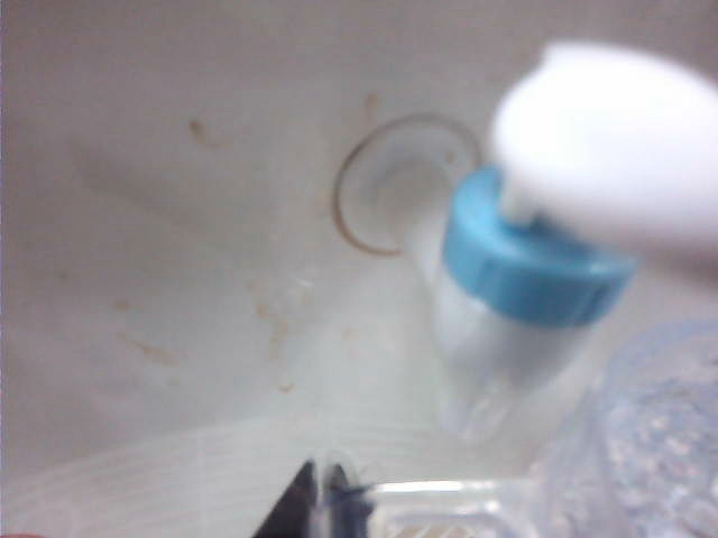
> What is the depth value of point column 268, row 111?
Looking through the camera, point column 268, row 111 is about 3.4 inches away.
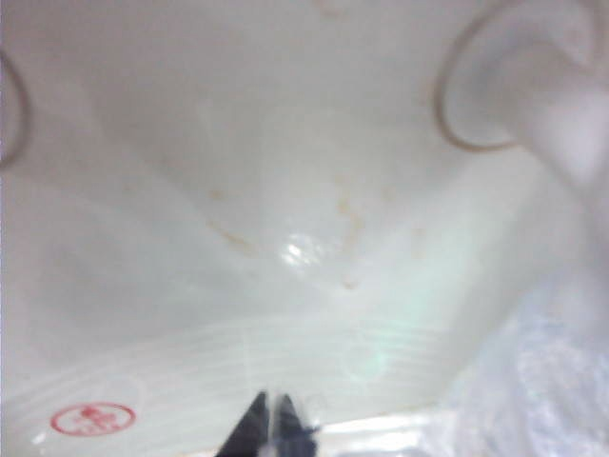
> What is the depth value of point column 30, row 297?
Looking through the camera, point column 30, row 297 is about 3.8 inches away.
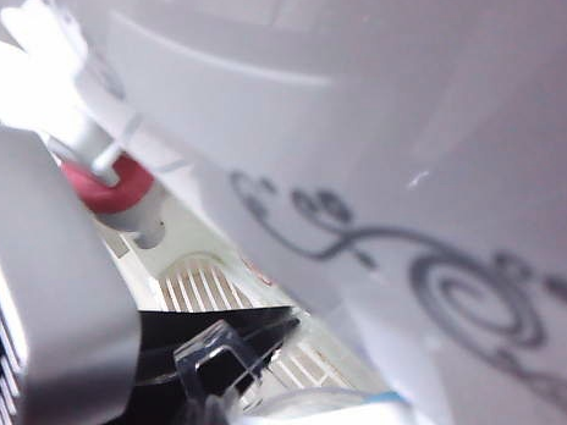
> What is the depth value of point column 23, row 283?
Looking through the camera, point column 23, row 283 is about 3.3 inches away.
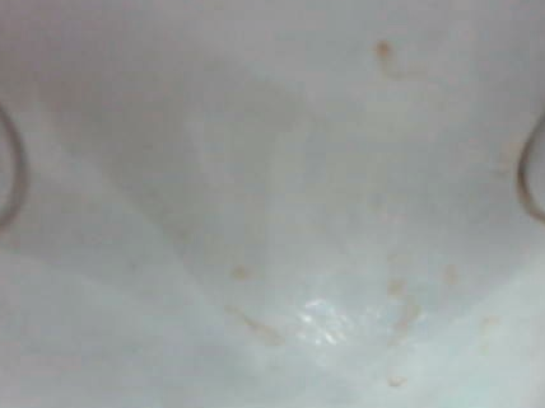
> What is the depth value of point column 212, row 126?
Looking through the camera, point column 212, row 126 is about 3.0 inches away.
